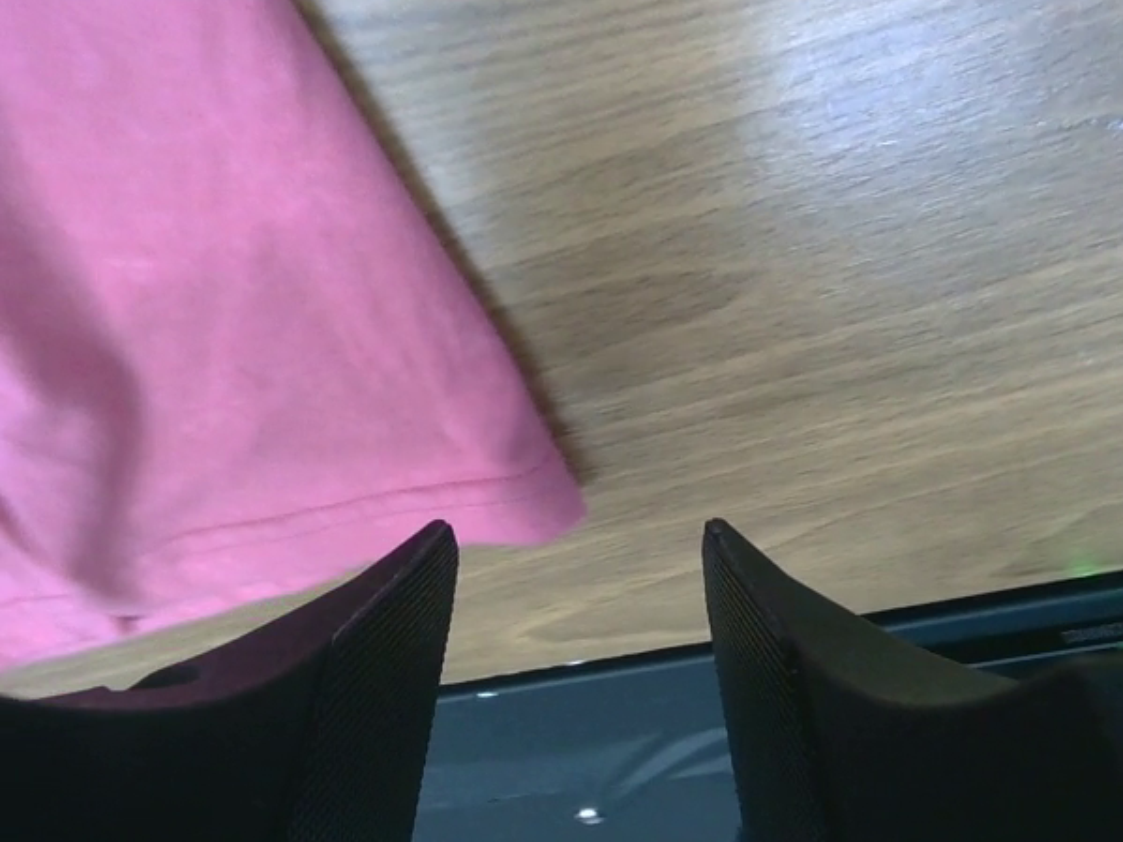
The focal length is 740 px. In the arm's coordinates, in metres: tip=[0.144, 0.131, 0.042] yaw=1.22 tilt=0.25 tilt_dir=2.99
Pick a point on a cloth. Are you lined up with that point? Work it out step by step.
Cloth: pixel (255, 375)
Going straight down, the gripper lands at: (585, 443)
Gap right in the picture ≈ -0.074 m
Gap up in the picture ≈ 0.019 m
Picture right, in the arm's axes = (cos(yaw), sin(yaw)) = (cos(1.22), sin(1.22)) = (0.344, 0.939)
Picture up, in the arm's axes = (-sin(yaw), cos(yaw)) = (-0.939, 0.344)
Move = gap right * picture right + gap up * picture up = -0.074 * (0.344, 0.939) + 0.019 * (-0.939, 0.344) = (-0.043, -0.063) m
Target = tip + move = (0.144, 0.131) + (-0.043, -0.063) = (0.101, 0.068) m
Distance to move = sqrt((-0.043)^2 + (-0.063)^2) = 0.076 m
Lined up (within 0.02 m)? 0.076 >= 0.02, so no
